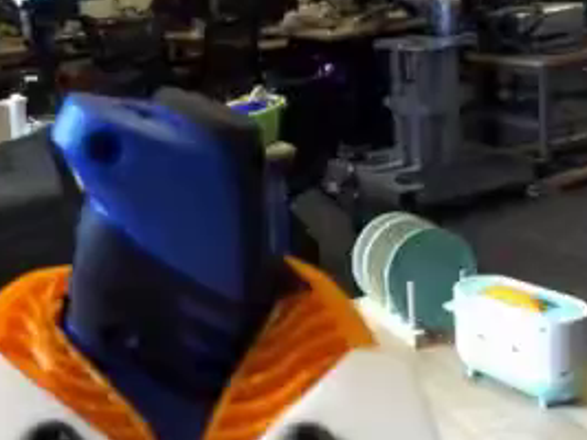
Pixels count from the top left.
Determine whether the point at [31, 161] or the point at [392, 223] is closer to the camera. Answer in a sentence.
Of the point at [392, 223] and the point at [31, 161], the one nearer the lens is the point at [392, 223].

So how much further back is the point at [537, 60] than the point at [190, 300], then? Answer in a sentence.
From the viewpoint, the point at [537, 60] is farther than the point at [190, 300] by approximately 4.21m.

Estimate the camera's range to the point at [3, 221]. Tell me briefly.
Measured from the camera, the point at [3, 221] is 1.99m away.

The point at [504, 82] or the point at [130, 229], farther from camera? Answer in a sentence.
For the point at [504, 82] versus the point at [130, 229], the deeper object is the point at [504, 82].

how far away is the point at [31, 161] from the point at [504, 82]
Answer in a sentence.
From the point at [504, 82] to the point at [31, 161] it is 3.40m.

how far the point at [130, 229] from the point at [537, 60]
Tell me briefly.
The point at [130, 229] and the point at [537, 60] are 4.47m apart.

